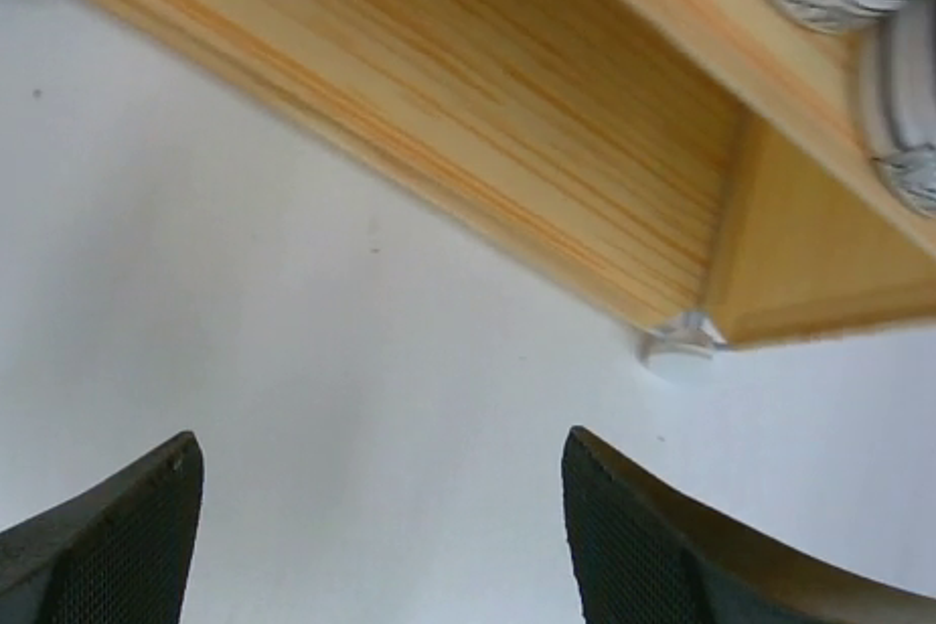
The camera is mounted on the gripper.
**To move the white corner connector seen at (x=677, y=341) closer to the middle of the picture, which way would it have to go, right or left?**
left

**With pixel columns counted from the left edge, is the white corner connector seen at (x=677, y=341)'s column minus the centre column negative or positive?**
positive

